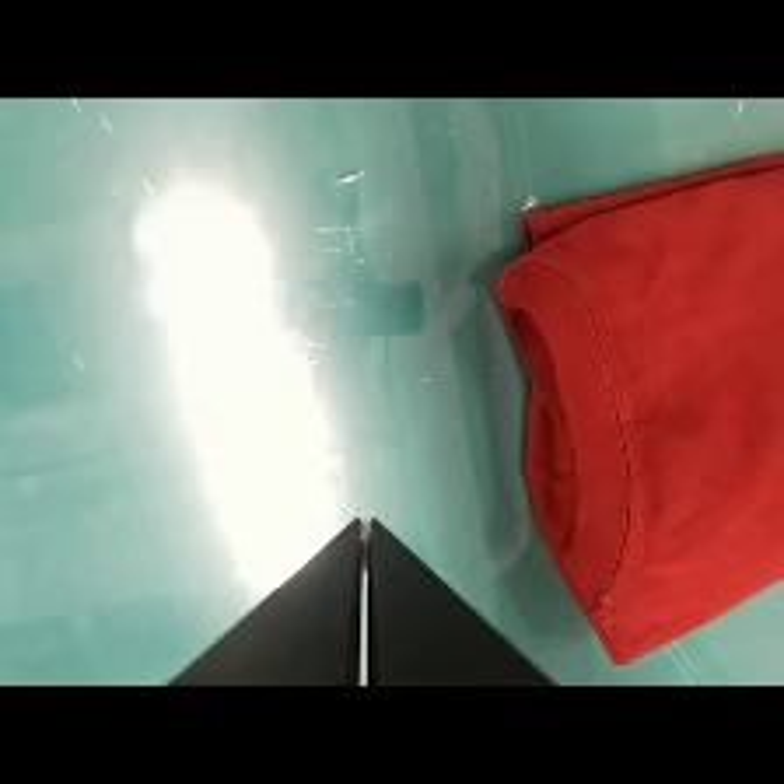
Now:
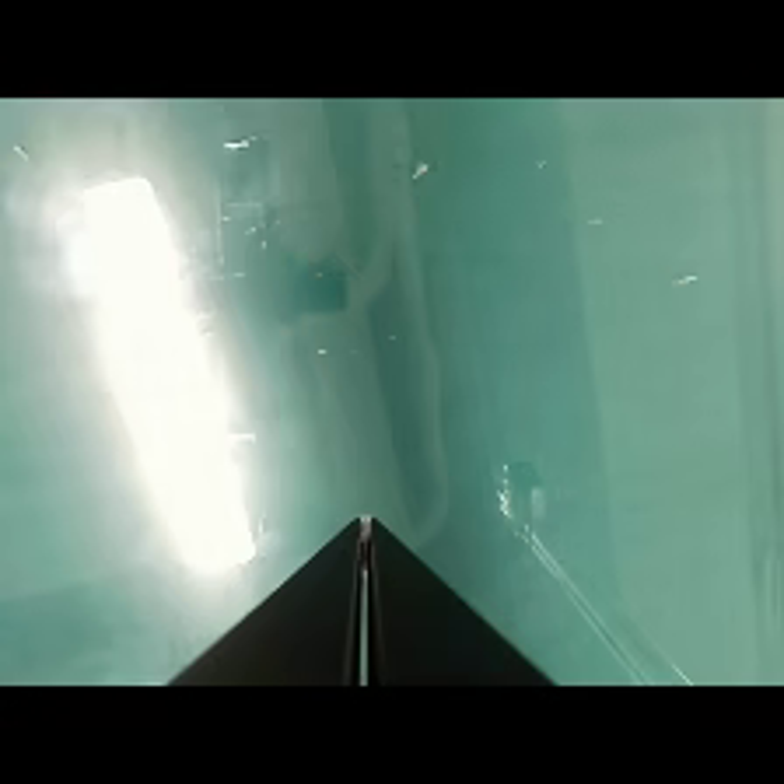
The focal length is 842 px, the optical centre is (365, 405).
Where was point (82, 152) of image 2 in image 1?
[204, 184]
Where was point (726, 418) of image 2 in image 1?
out of view
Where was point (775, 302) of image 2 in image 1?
out of view
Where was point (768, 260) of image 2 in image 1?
out of view
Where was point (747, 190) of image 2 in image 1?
out of view
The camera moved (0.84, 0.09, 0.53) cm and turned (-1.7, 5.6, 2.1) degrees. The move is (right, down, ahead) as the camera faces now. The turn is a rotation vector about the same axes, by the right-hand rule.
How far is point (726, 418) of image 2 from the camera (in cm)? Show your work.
In image 1: out of view, so can't triangulate
Estimated depth ≈ 40.1 cm
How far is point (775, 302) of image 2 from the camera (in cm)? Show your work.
In image 1: out of view, so can't triangulate
Estimated depth ≈ 38.6 cm
